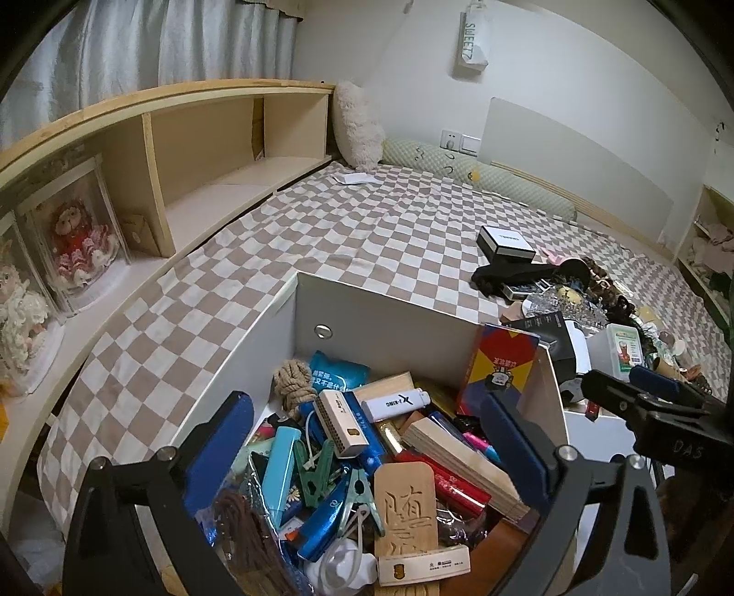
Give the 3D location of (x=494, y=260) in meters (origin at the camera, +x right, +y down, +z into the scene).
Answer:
(0.286, -0.120, 0.565)

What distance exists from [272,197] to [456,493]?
679 mm

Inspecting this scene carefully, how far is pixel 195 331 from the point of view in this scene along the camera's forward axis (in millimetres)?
317

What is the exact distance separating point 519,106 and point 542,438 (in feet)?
4.250

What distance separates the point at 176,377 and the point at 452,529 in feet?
1.016

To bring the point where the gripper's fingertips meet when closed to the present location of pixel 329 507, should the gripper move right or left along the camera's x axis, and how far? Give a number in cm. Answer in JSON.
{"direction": "left", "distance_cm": 2.2}

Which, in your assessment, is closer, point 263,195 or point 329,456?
point 329,456

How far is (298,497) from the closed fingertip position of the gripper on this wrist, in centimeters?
11.1

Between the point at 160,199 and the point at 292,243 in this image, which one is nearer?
the point at 160,199

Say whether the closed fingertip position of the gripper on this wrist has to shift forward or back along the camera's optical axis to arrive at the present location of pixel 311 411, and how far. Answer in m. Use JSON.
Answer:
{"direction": "forward", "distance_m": 0.086}

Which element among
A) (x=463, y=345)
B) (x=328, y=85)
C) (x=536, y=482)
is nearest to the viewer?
(x=536, y=482)

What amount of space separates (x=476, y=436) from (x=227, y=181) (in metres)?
0.832

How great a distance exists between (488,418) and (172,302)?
412mm

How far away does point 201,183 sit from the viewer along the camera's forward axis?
0.650m

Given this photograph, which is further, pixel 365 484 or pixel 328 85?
pixel 328 85

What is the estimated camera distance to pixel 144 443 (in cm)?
20.0

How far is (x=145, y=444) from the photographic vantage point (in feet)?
0.656

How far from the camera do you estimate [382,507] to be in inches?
6.22

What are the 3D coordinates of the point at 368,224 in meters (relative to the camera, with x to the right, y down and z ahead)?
(0.010, -0.198, 0.599)

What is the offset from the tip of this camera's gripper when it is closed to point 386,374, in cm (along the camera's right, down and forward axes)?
(2.5, 3.2, 17.8)

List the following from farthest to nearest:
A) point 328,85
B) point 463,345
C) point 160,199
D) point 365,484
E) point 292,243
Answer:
1. point 328,85
2. point 292,243
3. point 160,199
4. point 463,345
5. point 365,484

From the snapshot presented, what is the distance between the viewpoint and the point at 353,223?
1.939ft

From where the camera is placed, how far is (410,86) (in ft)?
2.877

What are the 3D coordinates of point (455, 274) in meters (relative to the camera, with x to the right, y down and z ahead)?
(0.176, -0.077, 0.523)

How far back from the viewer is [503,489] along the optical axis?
0.159m

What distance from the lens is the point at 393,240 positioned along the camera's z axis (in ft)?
1.876
